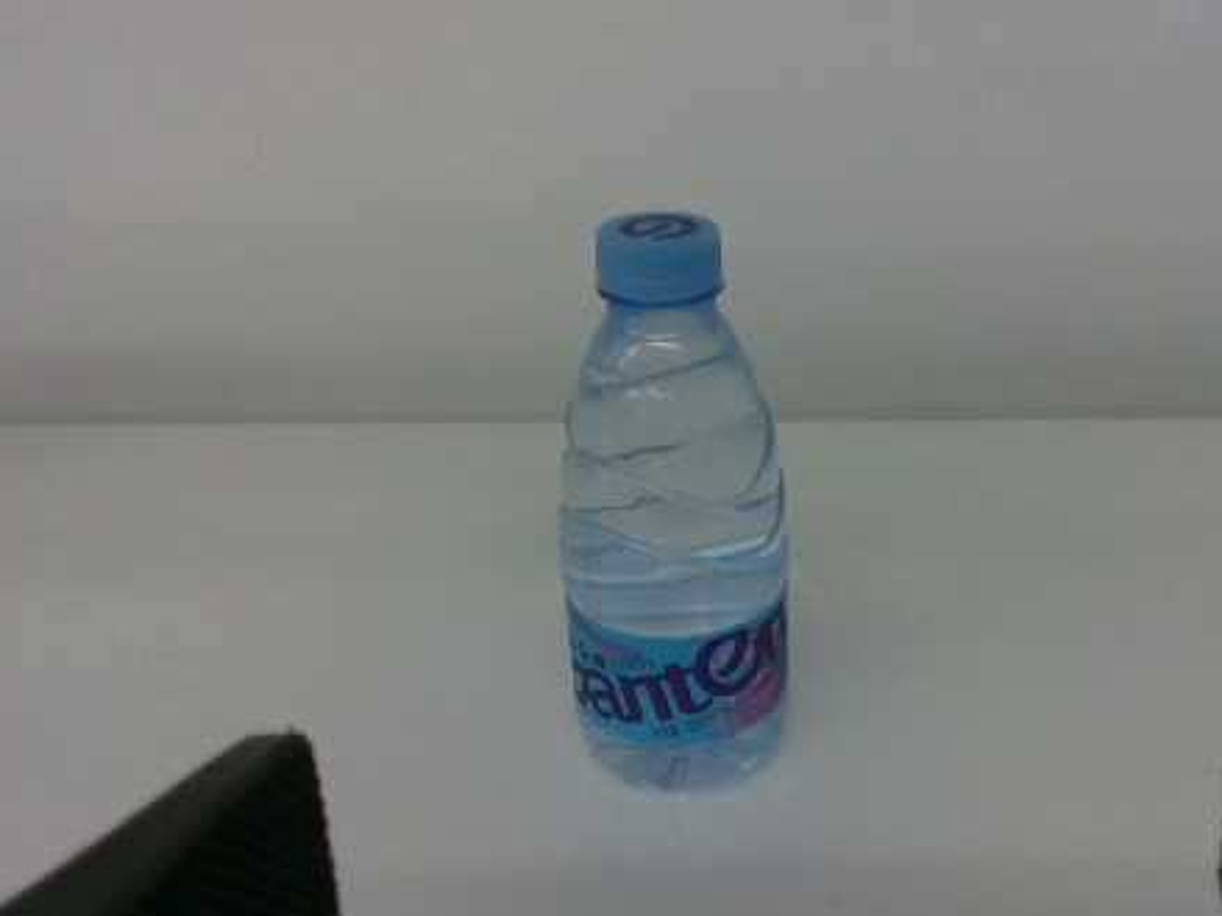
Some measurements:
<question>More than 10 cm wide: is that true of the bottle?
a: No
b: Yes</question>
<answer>a: No</answer>
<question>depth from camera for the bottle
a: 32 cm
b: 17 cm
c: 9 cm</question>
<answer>a: 32 cm</answer>
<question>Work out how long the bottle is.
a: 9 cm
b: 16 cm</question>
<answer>b: 16 cm</answer>
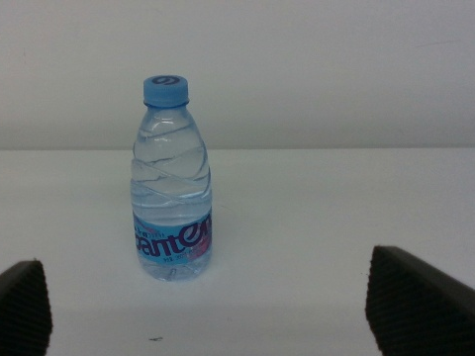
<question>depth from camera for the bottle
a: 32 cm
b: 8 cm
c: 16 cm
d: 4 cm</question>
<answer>a: 32 cm</answer>
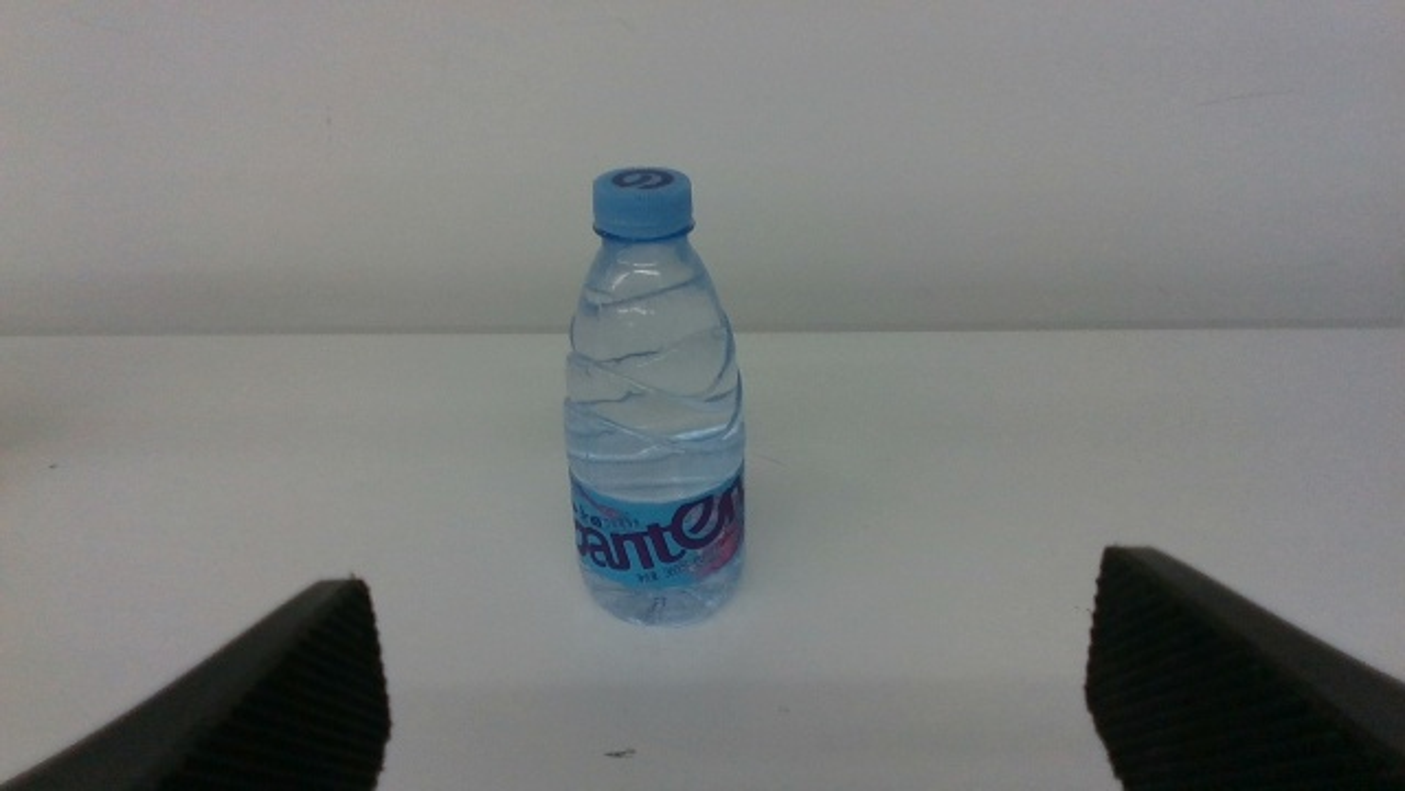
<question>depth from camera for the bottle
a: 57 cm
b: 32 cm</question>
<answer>b: 32 cm</answer>
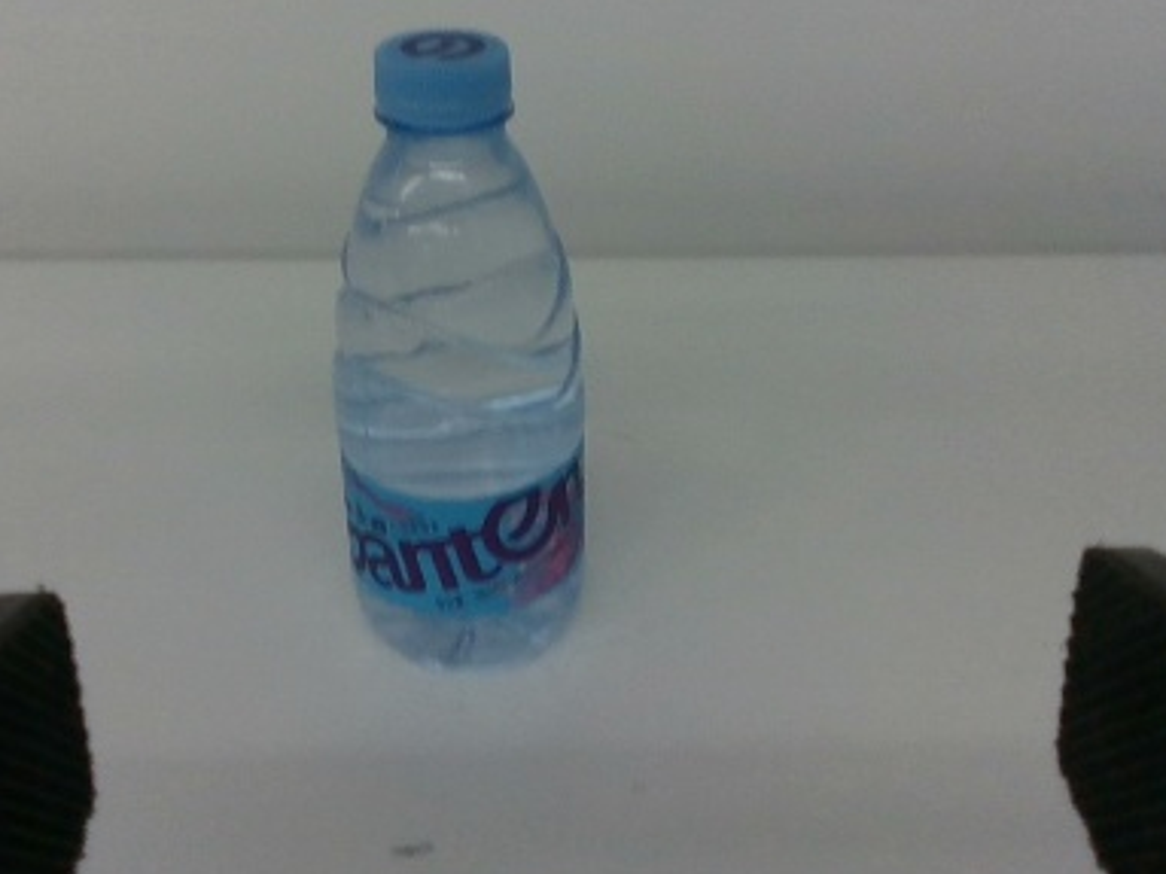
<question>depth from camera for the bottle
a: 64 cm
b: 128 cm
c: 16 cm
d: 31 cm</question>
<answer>d: 31 cm</answer>
